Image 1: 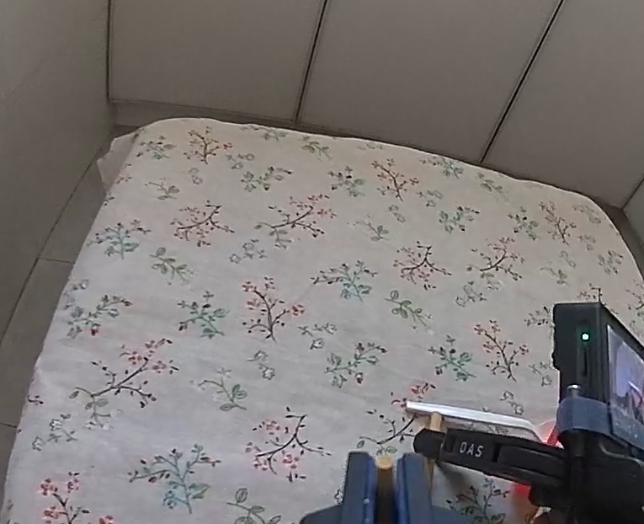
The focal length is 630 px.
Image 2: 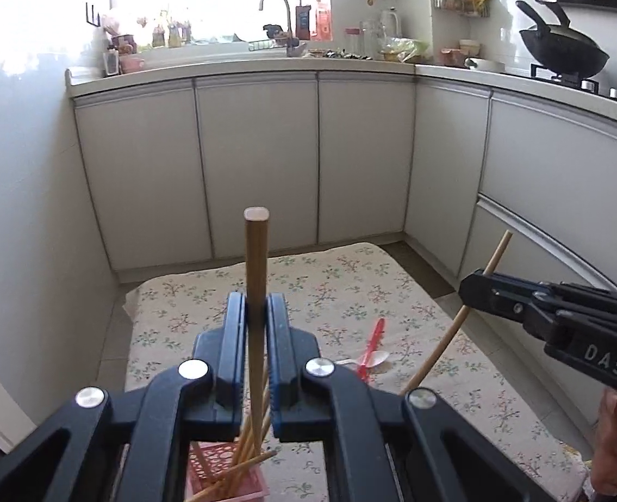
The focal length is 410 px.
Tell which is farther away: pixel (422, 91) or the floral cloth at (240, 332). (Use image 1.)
Pixel (422, 91)
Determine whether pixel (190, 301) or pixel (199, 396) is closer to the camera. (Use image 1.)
Pixel (199, 396)
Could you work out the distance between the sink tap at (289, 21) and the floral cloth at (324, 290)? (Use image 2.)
Roughly 112.3 centimetres
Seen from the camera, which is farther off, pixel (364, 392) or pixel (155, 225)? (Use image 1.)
Pixel (155, 225)
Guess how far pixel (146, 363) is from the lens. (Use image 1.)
Roughly 33.0 centimetres
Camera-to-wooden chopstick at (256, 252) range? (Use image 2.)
Roughly 9.9 centimetres
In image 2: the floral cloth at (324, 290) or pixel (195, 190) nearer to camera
The floral cloth at (324, 290)
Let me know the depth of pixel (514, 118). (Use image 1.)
Roughly 93.6 centimetres
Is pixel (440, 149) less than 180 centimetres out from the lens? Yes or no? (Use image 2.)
Yes
